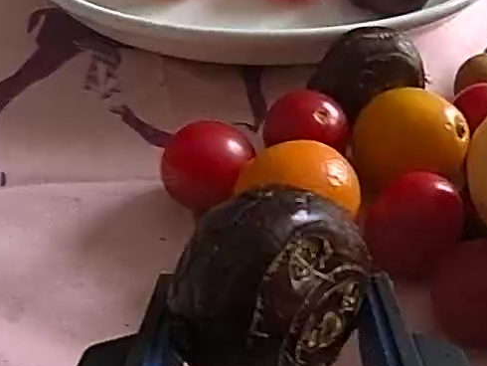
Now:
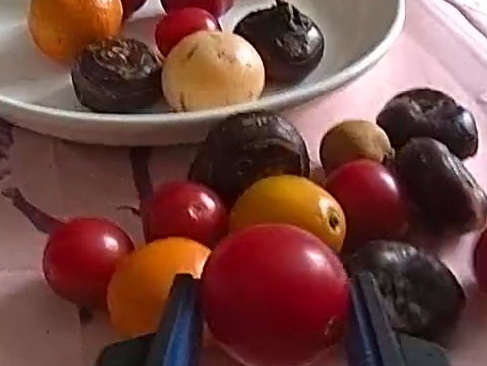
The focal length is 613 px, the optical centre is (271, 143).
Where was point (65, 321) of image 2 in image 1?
[181, 229]
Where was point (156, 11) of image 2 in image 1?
out of view
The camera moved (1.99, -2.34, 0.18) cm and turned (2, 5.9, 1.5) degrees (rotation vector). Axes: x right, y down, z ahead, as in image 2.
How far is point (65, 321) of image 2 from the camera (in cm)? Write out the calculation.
In image 1: (181, 229)
Lens distortion: too large to triangulate
Depth ≈ 18.9 cm
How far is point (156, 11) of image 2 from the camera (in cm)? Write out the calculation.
In image 1: out of view, so can't triangulate
Depth ≈ 33.6 cm
